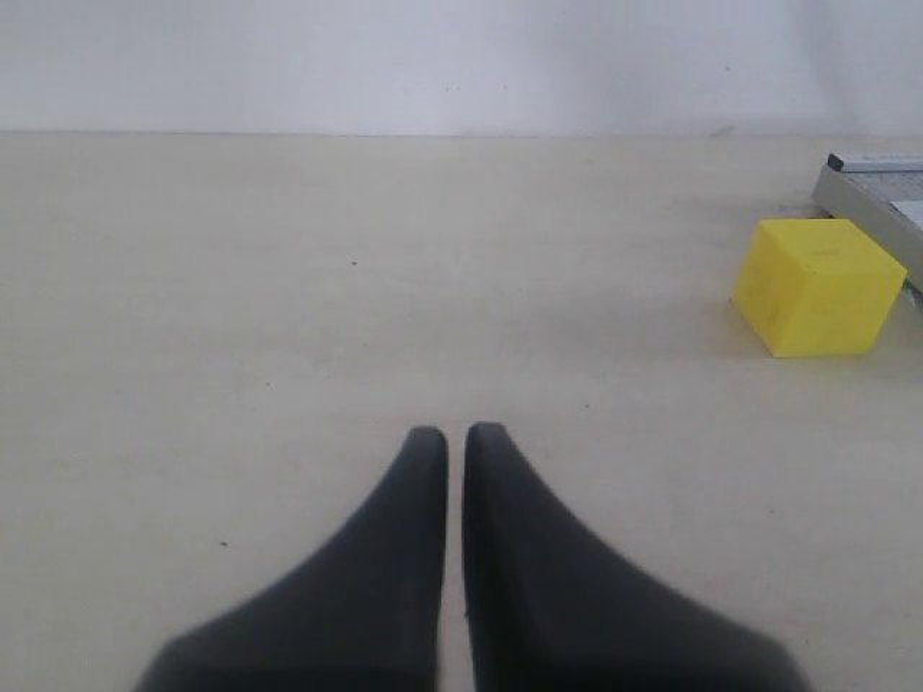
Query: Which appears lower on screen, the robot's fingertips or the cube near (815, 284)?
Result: the robot's fingertips
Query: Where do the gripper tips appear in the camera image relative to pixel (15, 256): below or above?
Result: below
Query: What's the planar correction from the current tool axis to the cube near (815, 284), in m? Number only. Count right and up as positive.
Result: (0.194, -0.051)
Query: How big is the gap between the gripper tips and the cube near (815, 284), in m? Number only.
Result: 0.337
